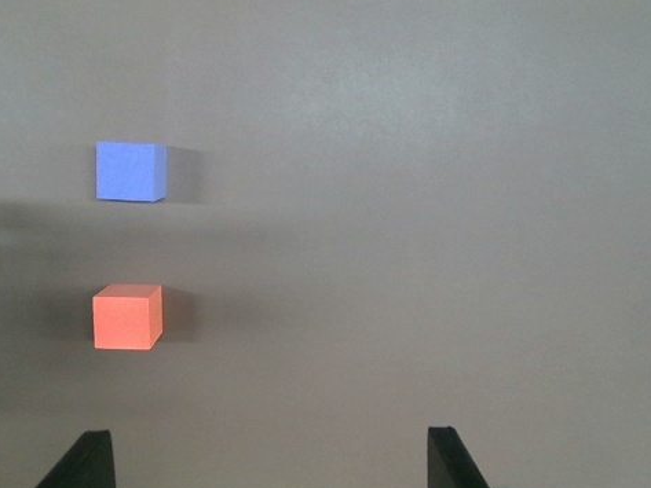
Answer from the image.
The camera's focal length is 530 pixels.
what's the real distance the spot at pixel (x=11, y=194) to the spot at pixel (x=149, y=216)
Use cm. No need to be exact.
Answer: Around 16 cm, point to point.
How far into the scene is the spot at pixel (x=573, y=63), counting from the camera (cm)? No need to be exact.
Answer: The spot at pixel (x=573, y=63) sits about 62 cm away.
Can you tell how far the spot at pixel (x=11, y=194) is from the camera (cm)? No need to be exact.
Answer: Roughly 60 cm.
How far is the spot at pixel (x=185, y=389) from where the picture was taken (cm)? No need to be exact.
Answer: About 66 cm from the camera.
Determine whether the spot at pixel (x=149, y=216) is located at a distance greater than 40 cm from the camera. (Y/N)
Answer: Y
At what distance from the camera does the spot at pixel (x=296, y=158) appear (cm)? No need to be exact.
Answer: Its depth is about 62 cm.
